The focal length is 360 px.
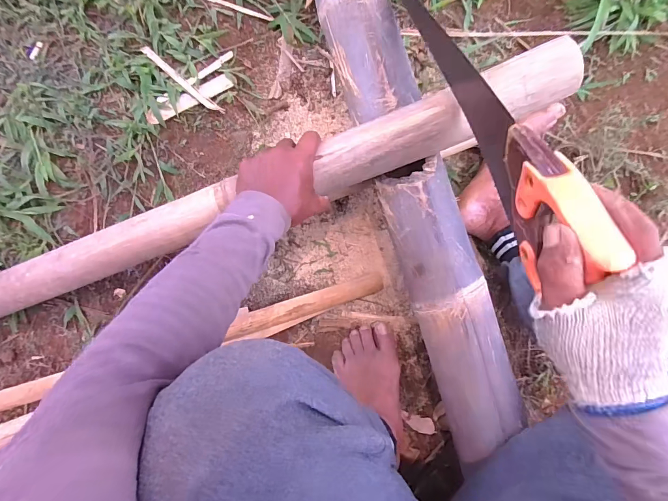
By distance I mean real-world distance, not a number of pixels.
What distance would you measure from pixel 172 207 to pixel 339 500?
1.293ft

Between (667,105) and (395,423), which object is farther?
(667,105)

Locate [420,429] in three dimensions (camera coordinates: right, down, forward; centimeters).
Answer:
(13.2, 27.9, 57.4)

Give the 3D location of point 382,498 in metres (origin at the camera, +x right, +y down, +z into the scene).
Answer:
(0.033, 0.176, 0.257)

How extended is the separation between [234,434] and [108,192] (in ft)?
1.835

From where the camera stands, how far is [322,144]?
45.4 cm

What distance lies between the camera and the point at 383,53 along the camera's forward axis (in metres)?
0.482

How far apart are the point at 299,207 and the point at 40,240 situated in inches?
18.25

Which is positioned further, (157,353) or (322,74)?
(322,74)

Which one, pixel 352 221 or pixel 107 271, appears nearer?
pixel 107 271

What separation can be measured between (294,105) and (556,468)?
0.627 metres

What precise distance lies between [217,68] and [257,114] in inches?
4.28

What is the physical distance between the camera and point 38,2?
0.620 metres

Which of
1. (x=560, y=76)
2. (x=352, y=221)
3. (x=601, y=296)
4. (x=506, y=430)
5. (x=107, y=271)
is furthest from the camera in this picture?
(x=352, y=221)

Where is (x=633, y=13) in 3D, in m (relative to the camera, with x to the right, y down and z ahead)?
(0.490, -0.390, 0.644)

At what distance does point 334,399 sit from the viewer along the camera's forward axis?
10.59 inches

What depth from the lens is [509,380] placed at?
473 millimetres

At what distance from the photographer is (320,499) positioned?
0.692ft

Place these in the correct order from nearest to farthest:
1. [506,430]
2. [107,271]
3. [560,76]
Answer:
1. [560,76]
2. [506,430]
3. [107,271]

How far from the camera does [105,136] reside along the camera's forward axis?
600 mm

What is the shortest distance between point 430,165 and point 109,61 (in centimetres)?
57.3

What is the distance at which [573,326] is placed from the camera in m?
0.253

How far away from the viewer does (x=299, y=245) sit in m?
0.604
